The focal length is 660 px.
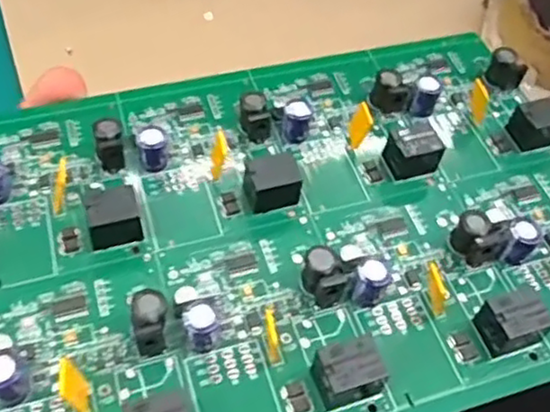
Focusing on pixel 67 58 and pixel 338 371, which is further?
pixel 67 58

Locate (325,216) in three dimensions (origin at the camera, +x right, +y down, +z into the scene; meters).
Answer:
(0.016, 0.003, 0.213)

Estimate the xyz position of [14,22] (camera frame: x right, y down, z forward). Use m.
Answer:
(-0.184, -0.130, 0.448)

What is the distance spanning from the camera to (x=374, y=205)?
217 millimetres

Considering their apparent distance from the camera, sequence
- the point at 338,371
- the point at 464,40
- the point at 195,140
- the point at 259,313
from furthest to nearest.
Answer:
the point at 464,40 > the point at 195,140 > the point at 259,313 > the point at 338,371

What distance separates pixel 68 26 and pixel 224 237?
314mm

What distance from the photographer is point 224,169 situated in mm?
219

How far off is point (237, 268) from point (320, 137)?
60mm

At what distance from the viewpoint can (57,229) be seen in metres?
0.201

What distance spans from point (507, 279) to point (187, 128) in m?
0.114

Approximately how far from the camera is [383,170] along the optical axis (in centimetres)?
22.6

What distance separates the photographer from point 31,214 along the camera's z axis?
8.01 inches

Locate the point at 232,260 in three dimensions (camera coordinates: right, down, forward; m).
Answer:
(-0.013, 0.016, 0.201)

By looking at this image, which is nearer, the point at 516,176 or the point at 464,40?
the point at 516,176

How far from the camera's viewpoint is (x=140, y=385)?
0.587 ft

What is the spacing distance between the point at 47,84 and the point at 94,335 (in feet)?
0.312

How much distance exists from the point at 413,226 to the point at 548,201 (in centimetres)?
4.9

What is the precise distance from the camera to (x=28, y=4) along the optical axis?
45.2cm

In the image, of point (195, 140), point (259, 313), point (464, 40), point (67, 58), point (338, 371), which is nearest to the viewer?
point (338, 371)

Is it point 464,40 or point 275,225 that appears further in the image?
point 464,40

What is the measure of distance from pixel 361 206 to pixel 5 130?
0.401 feet

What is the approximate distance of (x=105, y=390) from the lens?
0.581 ft

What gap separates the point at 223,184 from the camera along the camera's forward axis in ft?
0.708
